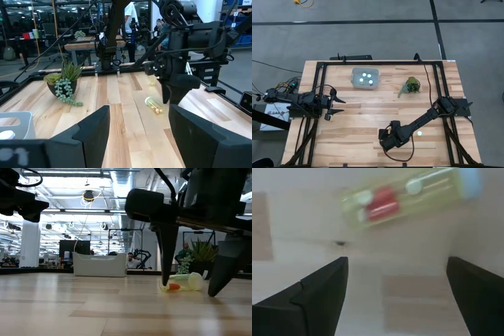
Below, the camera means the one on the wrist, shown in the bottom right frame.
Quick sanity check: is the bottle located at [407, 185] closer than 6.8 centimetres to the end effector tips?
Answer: yes
